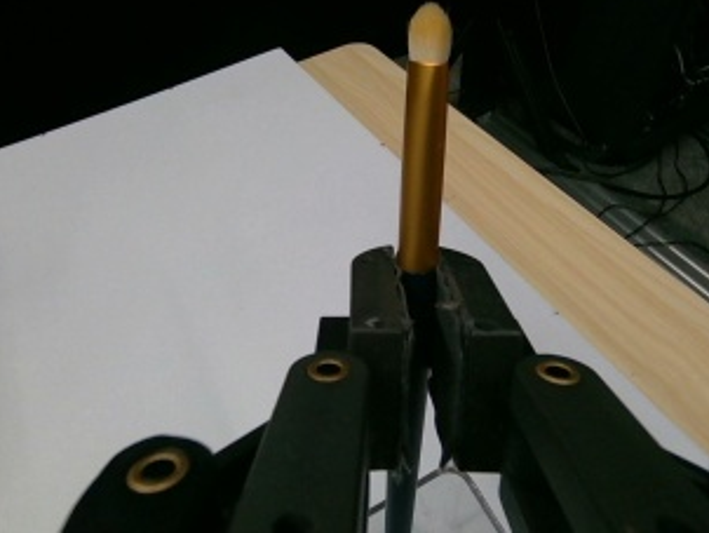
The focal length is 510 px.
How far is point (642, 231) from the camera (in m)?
1.22
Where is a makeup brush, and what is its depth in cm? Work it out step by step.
Pixel: (419, 252)
Edges: (417, 273), (432, 4)
Span in pixels = sqrt((432 - 417)^2 + (273 - 4)^2) = 269 px
Actual span: about 4.6 cm
Depth = focal length * actual span / span in pixels = 510 * 4.6 / 269 = 8.7 cm
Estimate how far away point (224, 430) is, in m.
0.28
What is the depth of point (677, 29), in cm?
110.7
